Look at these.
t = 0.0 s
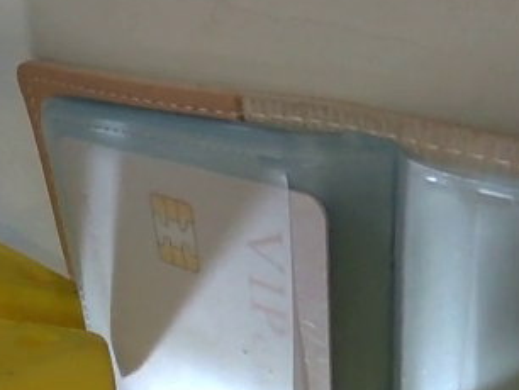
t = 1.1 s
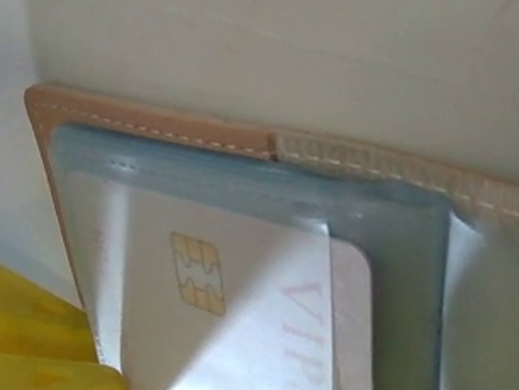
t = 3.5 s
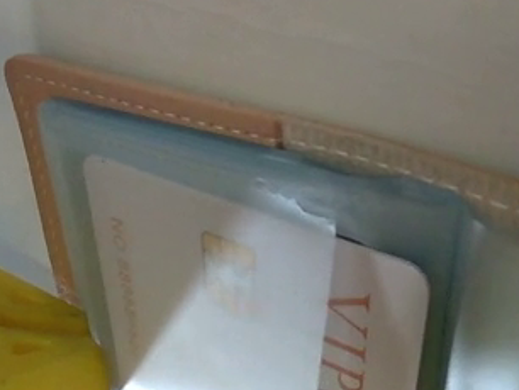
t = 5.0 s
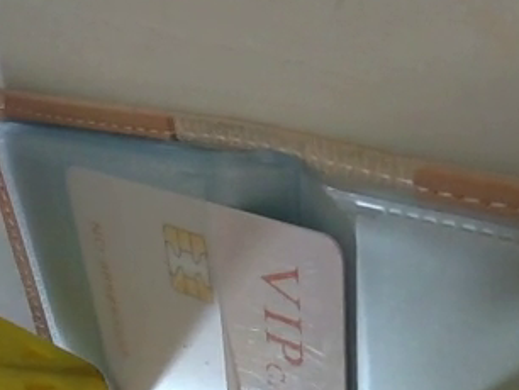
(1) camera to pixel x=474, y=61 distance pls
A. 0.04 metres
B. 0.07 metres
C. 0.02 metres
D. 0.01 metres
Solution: B
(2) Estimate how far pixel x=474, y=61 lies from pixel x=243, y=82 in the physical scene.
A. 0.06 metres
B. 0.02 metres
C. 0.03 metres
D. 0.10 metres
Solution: C
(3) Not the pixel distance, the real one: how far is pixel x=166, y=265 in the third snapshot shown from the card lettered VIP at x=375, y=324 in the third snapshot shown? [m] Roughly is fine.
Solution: 0.04 metres
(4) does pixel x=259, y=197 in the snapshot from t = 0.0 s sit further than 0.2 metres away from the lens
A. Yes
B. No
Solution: B
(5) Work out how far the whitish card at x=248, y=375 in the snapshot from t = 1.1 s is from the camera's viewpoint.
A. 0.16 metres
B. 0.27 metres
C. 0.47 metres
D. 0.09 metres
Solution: D
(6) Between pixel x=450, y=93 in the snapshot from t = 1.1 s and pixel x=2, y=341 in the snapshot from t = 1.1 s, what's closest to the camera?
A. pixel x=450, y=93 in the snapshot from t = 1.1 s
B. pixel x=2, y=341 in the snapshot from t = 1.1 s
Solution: A
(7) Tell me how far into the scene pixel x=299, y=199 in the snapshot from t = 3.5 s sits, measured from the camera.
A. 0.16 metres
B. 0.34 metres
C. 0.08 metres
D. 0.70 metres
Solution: C
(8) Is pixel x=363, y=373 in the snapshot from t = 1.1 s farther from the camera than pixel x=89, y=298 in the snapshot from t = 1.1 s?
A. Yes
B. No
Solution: B
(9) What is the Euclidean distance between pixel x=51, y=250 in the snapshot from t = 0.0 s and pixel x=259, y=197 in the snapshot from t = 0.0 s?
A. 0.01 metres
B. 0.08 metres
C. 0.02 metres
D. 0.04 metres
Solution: B
